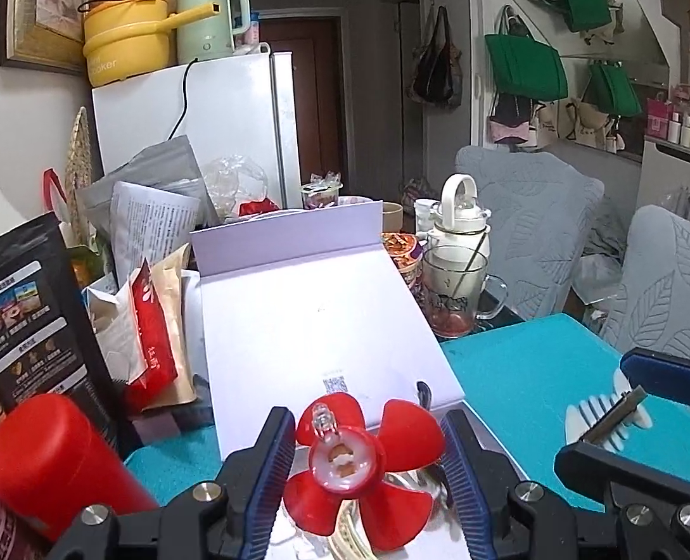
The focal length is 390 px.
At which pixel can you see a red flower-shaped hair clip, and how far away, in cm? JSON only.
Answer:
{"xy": [342, 460], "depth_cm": 9.0}

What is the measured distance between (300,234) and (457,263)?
0.738 ft

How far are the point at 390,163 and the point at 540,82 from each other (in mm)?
1859

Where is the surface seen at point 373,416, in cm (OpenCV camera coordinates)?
(2.4, 11.6, 31.6)

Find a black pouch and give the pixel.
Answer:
[4,330]

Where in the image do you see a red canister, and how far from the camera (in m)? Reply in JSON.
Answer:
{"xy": [47, 469], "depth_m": 0.173}

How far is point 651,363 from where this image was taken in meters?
0.117

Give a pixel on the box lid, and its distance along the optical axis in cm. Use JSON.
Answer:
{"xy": [315, 330], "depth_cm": 37.9}

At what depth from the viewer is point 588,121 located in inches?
75.58

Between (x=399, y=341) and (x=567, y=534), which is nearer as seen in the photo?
(x=567, y=534)

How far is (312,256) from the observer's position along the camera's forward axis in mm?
457

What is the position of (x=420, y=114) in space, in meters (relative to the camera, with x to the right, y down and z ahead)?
(0.559, -1.277, 2.747)

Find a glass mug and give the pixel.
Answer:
(457, 280)

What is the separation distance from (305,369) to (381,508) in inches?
10.06

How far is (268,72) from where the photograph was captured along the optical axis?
0.865 meters

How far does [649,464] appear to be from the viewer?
0.276 metres

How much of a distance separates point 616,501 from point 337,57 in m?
4.102

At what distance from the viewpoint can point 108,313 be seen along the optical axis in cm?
36.3

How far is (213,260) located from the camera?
42.1 cm

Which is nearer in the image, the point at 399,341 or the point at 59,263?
the point at 59,263

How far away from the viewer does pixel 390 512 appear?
0.096m
